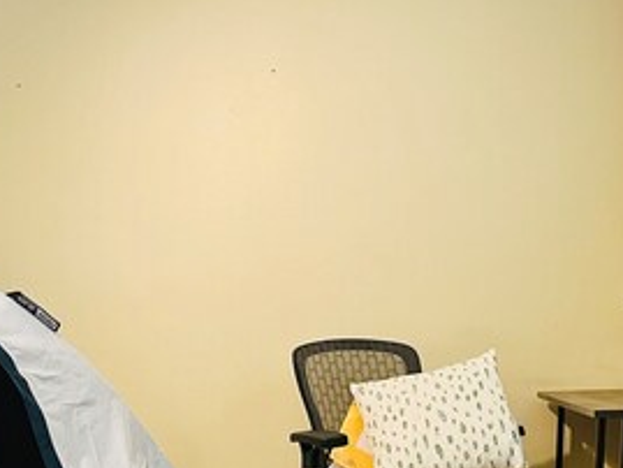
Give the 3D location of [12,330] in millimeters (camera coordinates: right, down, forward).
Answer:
(-827, 268, 2545)

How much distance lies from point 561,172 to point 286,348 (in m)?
1.16

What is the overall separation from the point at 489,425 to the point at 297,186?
1189 millimetres

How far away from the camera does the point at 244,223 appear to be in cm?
338

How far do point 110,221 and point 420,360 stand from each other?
1240 millimetres

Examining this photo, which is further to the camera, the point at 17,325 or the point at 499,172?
the point at 499,172

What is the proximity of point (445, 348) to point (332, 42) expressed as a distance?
1.18 metres

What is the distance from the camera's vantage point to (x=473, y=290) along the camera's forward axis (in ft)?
10.8

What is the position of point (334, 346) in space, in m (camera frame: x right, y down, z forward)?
(0.08, 0.37, 3.06)

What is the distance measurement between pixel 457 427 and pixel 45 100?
1.96 metres

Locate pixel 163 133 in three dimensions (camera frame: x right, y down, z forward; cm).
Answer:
(-55, -37, 344)

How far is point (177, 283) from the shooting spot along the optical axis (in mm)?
3375

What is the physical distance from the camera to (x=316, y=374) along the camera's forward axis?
3.01 meters

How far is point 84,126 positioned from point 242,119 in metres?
0.59

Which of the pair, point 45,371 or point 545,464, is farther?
point 545,464

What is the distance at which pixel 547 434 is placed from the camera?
3.21 metres

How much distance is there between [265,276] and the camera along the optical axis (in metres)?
3.35

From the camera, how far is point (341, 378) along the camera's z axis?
9.90 feet

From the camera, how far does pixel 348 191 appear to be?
3363 millimetres

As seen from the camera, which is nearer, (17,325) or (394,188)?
(17,325)

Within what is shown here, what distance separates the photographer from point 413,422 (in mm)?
2638
